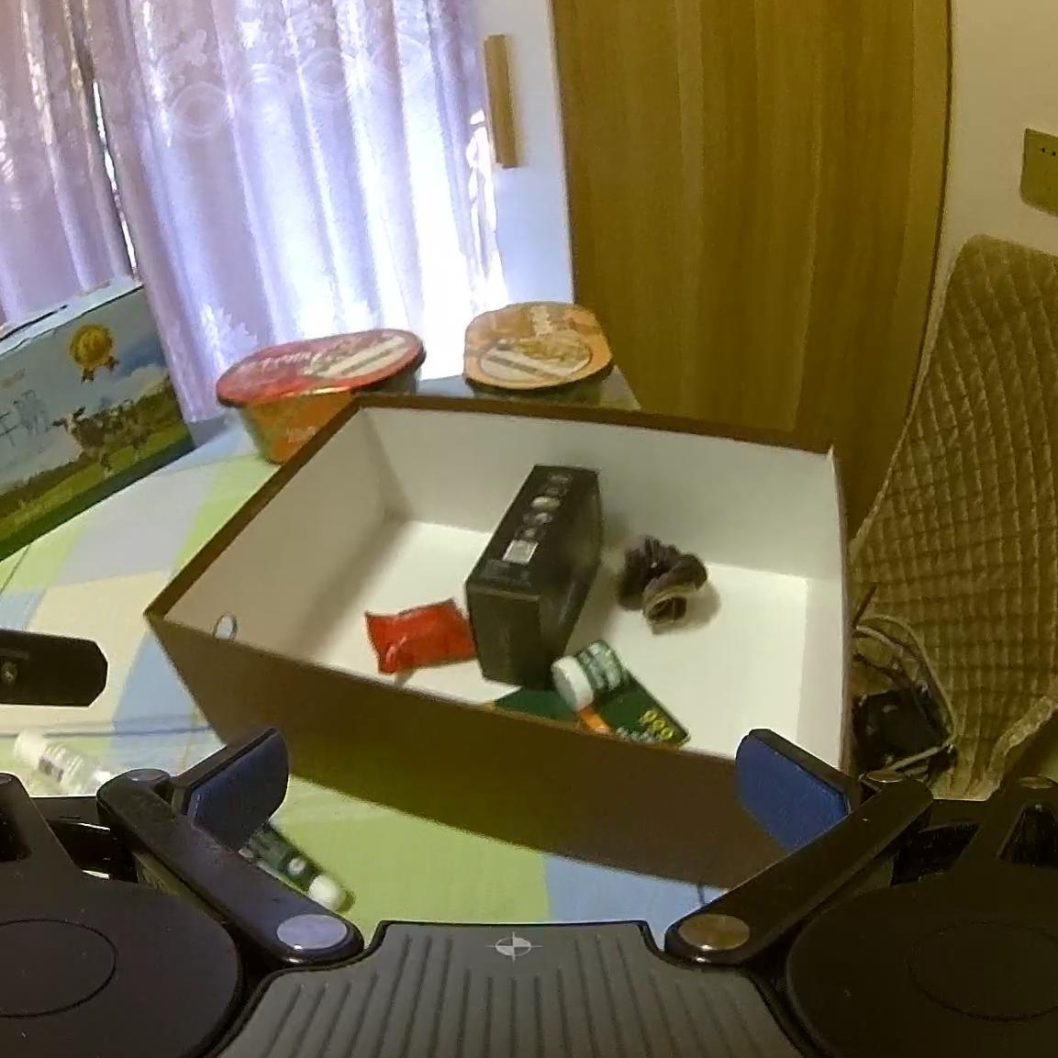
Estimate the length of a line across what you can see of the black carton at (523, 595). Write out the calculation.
Actual size ≈ 14.3 cm
Edges: (491, 680), (573, 468)
Size in pixels = √((573 - 491)² + (680 - 468)²) = 227 px
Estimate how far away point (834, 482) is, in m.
0.366
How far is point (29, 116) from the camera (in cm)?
98.0
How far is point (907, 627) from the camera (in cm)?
79.5
